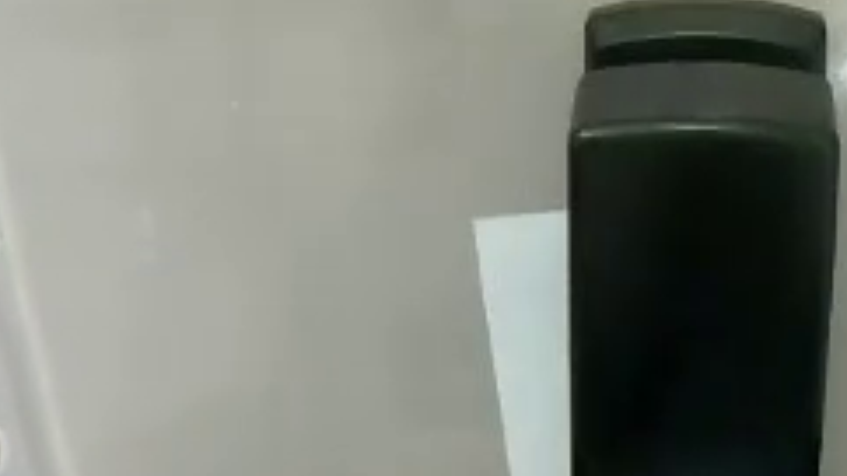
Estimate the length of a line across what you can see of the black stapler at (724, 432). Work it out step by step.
Actual size ≈ 2.8 cm
Edges: (572, 432), (820, 432)
Size in pixels = 820 − 572 = 248 px
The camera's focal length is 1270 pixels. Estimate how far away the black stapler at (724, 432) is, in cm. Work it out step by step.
Distance = focal length × actual size / size in pixels = 1270 × 2.8 / 248 = 14.3 cm
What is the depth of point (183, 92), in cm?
18.4
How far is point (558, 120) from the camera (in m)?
0.181
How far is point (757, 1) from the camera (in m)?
0.174
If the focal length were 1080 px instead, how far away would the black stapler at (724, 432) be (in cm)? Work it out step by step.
Distance = focal length × actual size / size in pixels = 1080 × 2.8 / 248 = 12.2 cm
